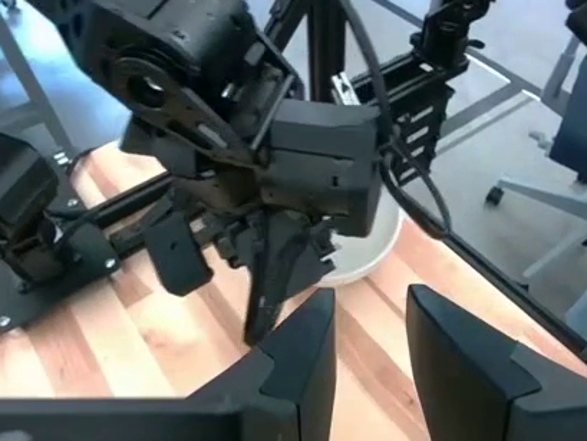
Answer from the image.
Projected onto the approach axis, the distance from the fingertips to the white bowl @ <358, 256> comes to 0.35 metres.
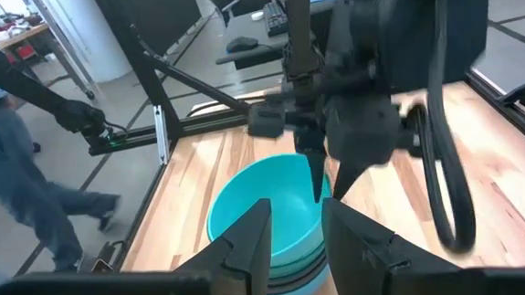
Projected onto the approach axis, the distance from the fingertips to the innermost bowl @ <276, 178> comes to 0.27 metres.
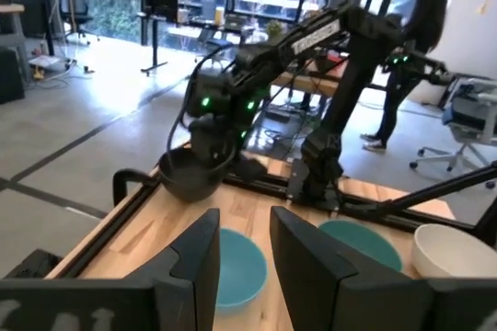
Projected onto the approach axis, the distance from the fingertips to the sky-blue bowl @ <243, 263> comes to 0.32 metres.
